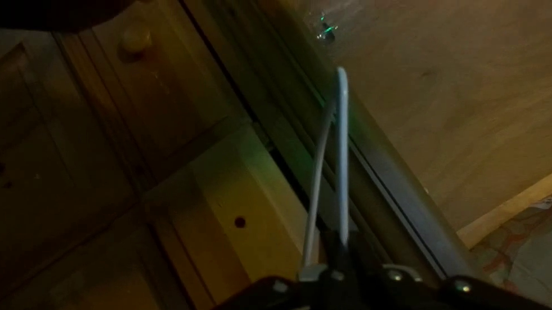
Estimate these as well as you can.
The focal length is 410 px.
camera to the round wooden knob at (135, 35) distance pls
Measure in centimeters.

56.8 cm

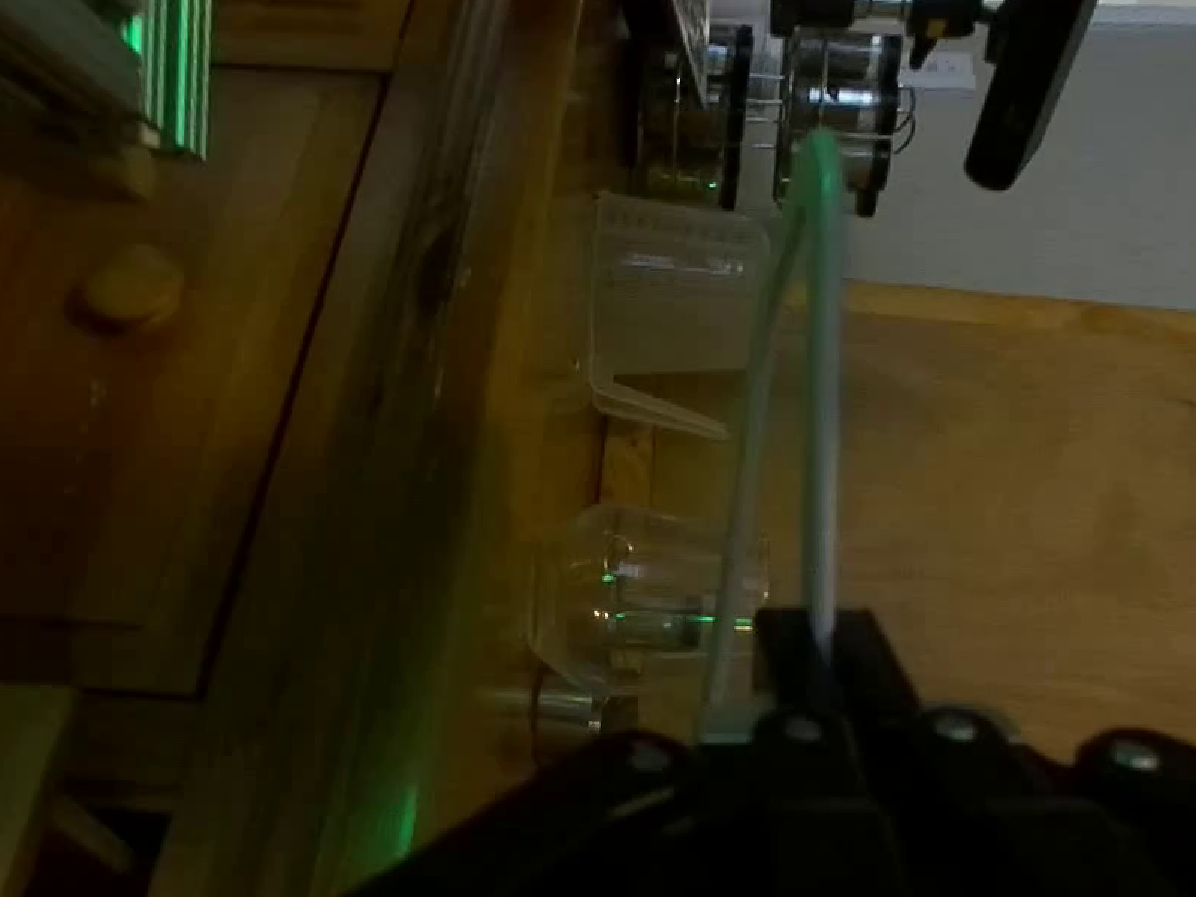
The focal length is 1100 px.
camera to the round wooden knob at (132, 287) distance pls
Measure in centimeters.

50.7 cm

